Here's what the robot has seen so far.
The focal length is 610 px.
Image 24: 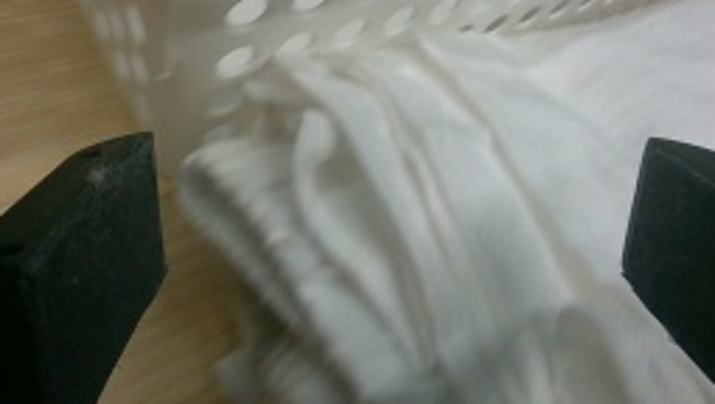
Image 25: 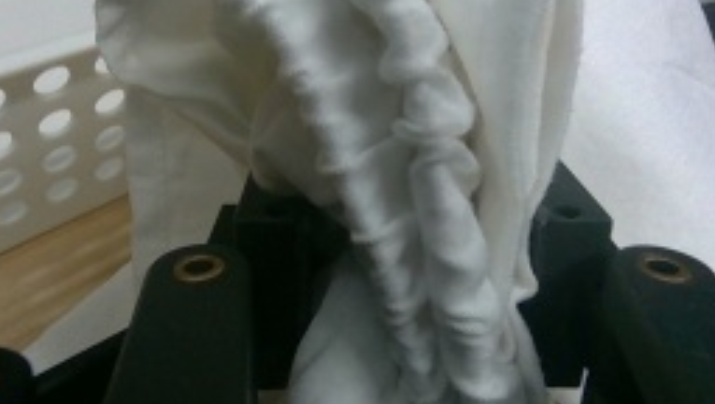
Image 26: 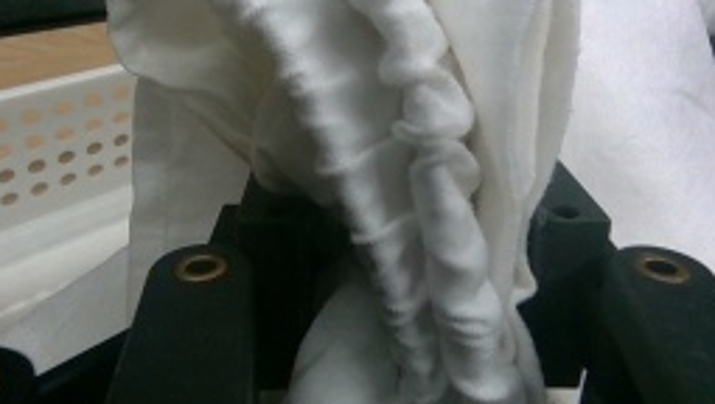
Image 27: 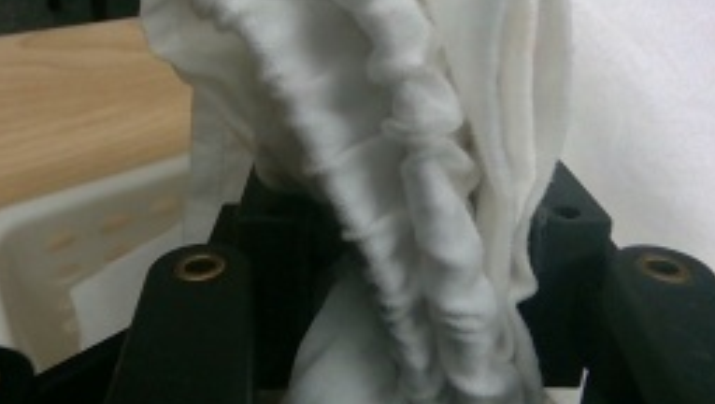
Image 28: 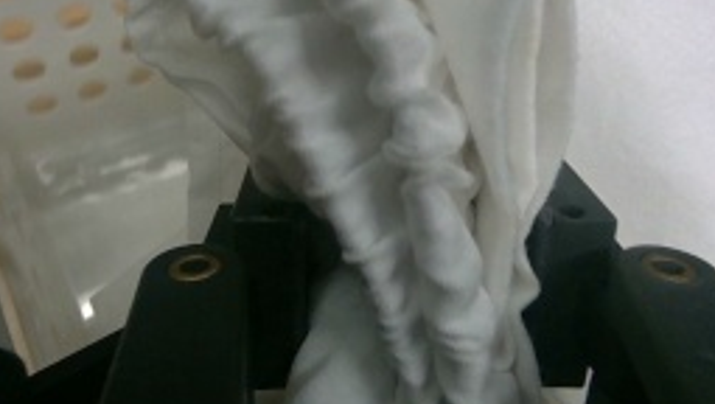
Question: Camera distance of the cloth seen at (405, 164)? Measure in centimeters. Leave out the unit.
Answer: 6.8

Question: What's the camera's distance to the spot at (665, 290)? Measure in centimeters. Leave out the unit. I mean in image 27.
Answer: 7.0

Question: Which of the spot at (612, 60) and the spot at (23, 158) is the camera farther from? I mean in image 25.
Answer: spot at (23, 158)

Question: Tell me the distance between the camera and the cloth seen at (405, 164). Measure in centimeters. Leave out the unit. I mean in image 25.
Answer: 7.1

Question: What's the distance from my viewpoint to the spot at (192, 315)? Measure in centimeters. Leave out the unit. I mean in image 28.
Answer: 6.6

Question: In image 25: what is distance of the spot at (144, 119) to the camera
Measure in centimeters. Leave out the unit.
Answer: 11.5

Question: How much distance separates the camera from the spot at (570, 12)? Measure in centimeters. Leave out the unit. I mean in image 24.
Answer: 20.7

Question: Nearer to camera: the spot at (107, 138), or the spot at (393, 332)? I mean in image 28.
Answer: spot at (393, 332)

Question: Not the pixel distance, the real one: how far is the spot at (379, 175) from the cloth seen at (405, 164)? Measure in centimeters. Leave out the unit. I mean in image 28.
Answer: 0.4

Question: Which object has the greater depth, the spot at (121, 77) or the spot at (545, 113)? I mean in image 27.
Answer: spot at (121, 77)

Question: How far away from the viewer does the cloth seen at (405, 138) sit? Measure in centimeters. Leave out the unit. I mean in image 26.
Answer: 6.8

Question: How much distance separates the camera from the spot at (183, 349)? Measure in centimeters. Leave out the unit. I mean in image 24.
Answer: 15.0

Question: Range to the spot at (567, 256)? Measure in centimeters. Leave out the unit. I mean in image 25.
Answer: 8.0

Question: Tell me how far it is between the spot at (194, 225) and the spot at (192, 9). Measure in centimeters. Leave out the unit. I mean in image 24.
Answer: 7.5

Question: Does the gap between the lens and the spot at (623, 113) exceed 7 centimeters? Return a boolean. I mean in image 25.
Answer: true

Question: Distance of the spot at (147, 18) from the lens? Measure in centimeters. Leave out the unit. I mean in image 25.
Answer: 8.9

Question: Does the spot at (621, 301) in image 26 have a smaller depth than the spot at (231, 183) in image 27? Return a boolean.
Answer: true

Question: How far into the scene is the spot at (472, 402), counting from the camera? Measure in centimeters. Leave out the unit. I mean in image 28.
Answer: 7.0

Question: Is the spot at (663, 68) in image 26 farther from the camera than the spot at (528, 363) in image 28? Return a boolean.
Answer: true

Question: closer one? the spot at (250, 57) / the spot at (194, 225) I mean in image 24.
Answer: spot at (250, 57)

